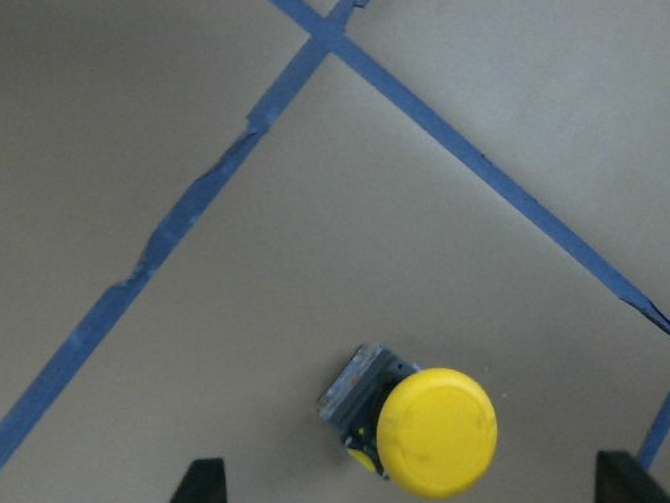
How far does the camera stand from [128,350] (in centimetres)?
22.8

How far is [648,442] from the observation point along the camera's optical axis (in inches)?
11.34

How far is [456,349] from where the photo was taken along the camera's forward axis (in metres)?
0.26

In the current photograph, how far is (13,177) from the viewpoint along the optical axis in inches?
8.68

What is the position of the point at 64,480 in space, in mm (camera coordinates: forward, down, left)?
(221, 81, 96)

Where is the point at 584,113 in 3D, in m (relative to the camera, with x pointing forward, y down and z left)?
(0.287, -0.066, -0.120)

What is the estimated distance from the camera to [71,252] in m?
0.22

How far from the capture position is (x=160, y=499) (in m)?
0.23

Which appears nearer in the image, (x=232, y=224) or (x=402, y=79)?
(x=232, y=224)

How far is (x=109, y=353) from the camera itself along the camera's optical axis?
0.23 m

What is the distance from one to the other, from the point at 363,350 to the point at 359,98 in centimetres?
10.5

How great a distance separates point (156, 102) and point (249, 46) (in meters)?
0.04

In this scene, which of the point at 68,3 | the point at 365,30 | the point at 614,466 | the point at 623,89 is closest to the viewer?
the point at 614,466

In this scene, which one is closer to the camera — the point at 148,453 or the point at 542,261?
the point at 148,453

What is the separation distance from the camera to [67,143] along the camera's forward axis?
0.23 metres

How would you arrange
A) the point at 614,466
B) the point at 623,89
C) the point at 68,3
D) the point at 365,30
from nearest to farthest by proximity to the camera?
the point at 614,466 → the point at 68,3 → the point at 365,30 → the point at 623,89

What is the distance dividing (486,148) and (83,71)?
0.551 feet

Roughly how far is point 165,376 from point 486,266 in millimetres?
142

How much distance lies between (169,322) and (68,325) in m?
0.04

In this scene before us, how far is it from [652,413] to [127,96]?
0.904ft

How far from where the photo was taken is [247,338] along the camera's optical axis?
24.0 cm

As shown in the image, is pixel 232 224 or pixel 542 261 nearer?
pixel 232 224

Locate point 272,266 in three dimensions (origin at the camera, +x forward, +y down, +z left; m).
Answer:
(0.244, 0.006, 0.025)
